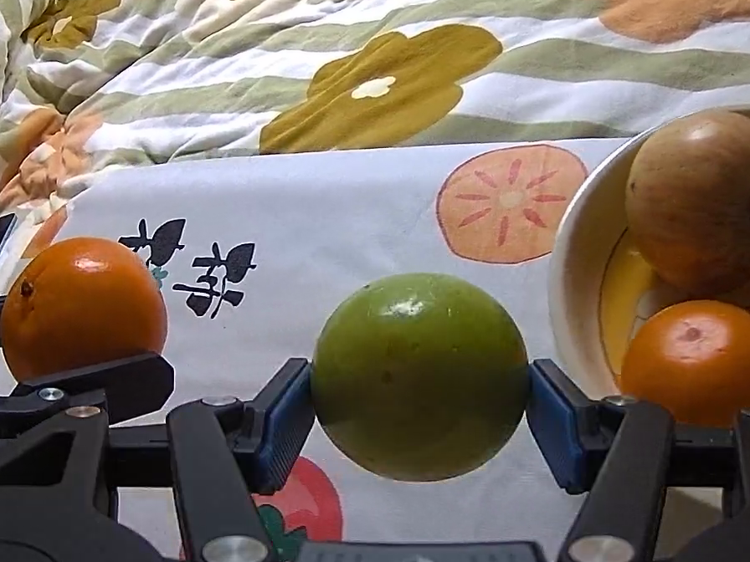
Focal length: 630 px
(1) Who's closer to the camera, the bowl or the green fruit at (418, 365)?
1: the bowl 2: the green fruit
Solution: 2
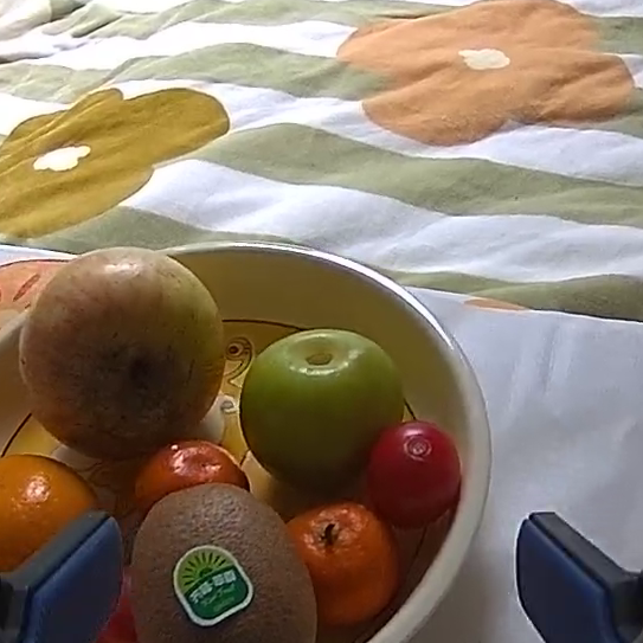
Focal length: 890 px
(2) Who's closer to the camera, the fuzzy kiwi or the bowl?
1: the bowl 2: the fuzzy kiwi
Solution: 2
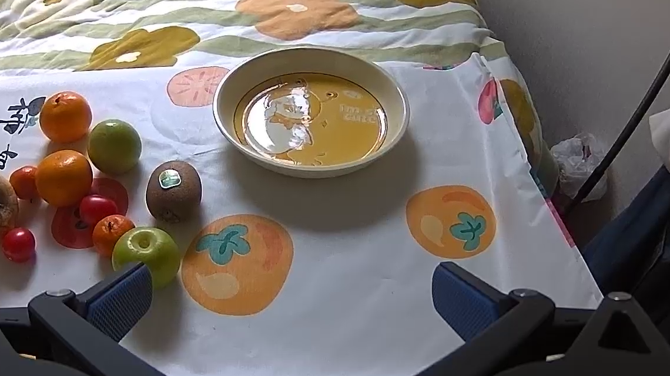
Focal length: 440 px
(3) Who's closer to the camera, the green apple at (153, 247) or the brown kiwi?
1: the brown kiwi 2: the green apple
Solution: 2
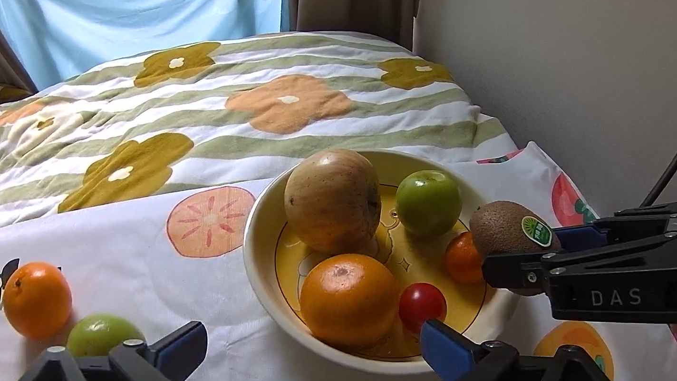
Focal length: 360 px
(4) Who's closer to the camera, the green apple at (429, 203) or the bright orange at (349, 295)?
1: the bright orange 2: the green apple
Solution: 1
